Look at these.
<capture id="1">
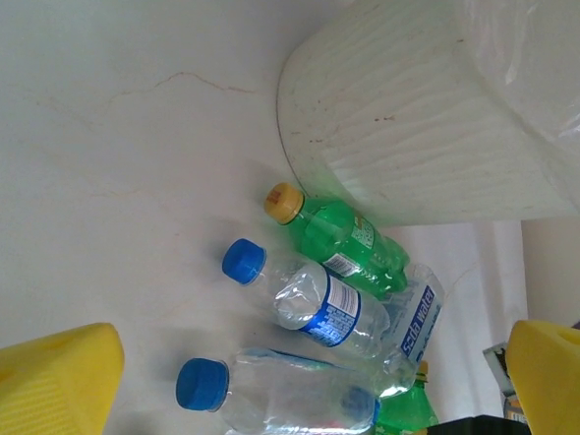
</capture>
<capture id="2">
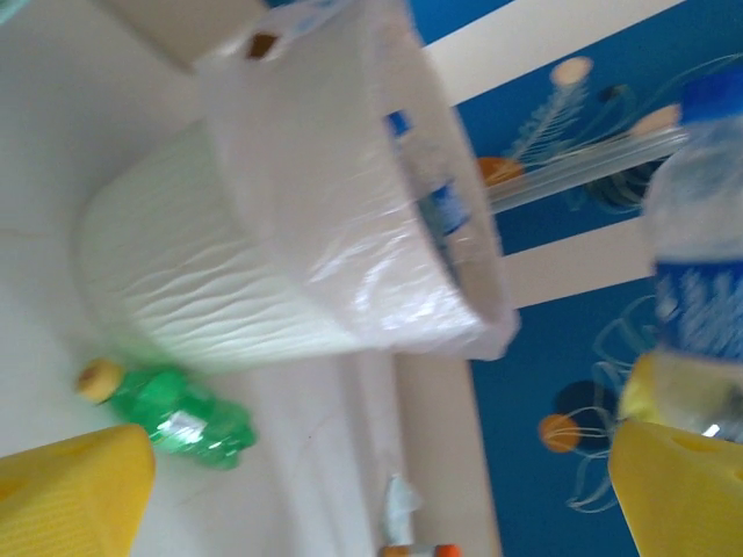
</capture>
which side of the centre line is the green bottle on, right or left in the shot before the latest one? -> right
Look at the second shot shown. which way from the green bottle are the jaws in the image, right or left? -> right
